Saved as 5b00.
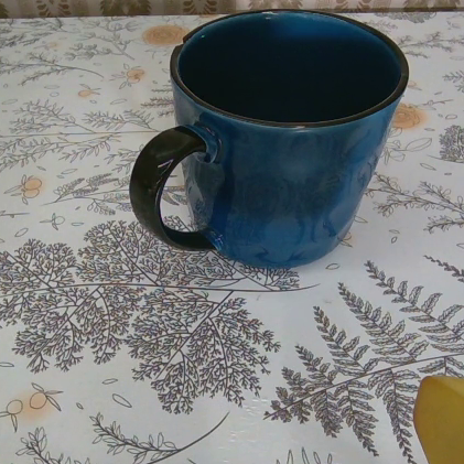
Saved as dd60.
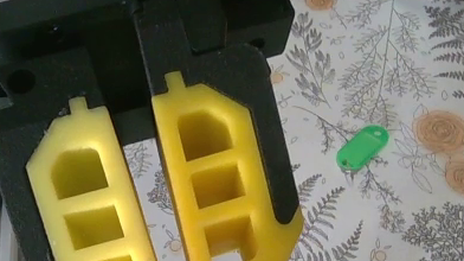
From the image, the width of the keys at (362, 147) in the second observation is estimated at 0.8 inches.
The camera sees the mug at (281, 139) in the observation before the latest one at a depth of 5.5 inches.
